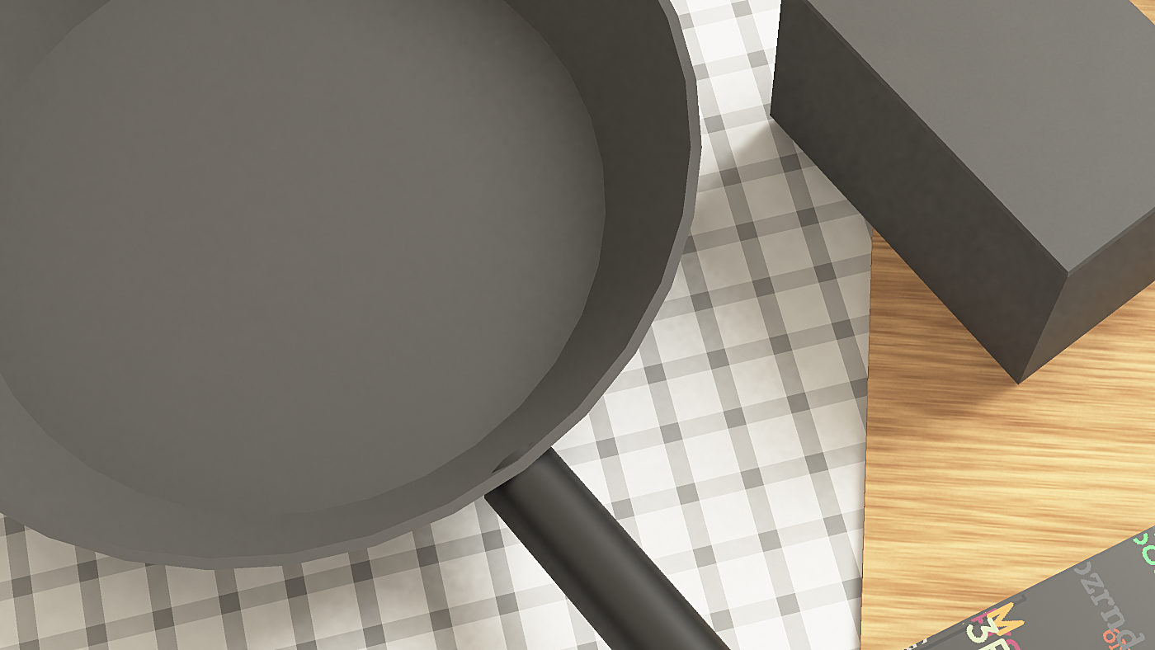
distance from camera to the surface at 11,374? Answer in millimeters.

About 546 mm

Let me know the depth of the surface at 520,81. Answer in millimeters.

About 576 mm

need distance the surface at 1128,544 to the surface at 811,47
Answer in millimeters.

About 153 mm

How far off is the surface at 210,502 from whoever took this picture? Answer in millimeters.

About 528 mm

